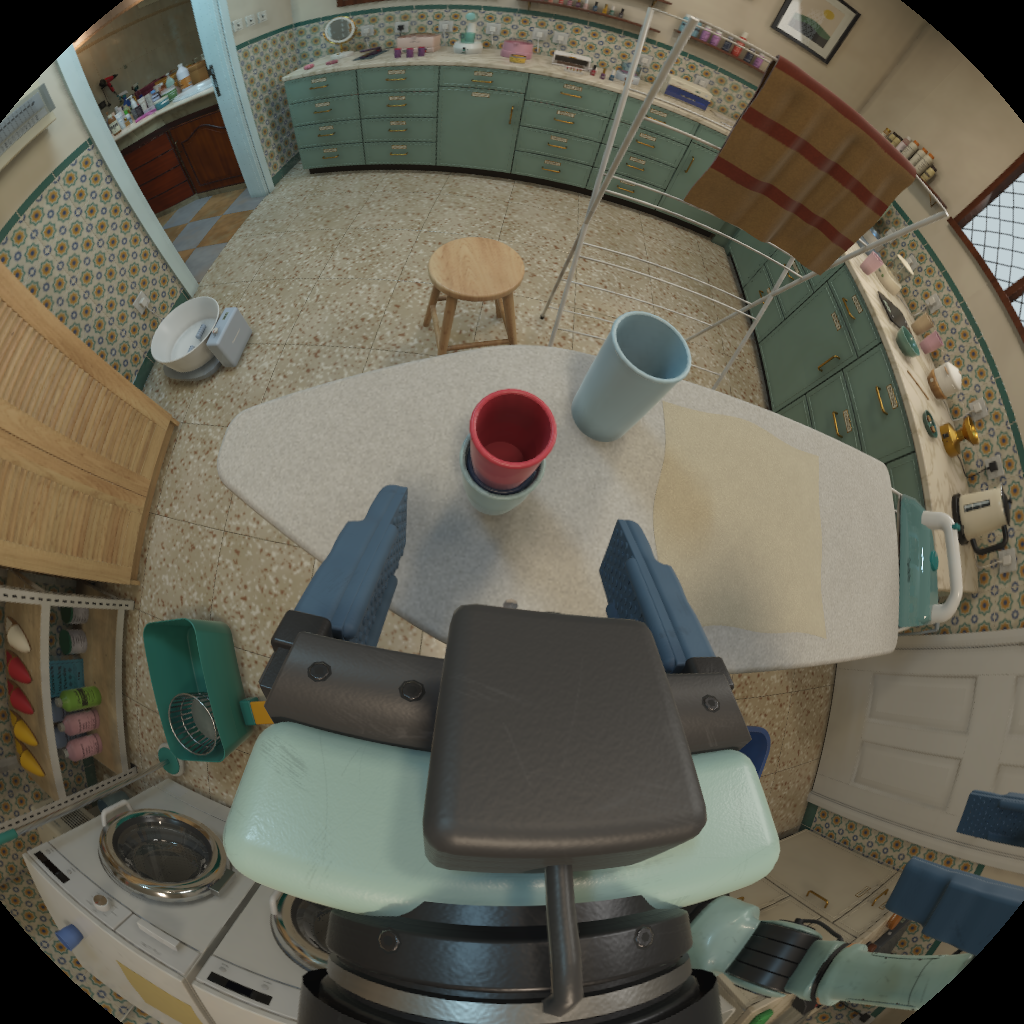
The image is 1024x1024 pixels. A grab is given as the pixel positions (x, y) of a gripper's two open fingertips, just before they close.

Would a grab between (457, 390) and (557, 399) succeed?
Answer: No

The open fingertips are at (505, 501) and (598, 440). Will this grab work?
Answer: No

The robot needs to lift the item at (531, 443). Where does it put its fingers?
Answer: [[454, 431], [559, 464]]

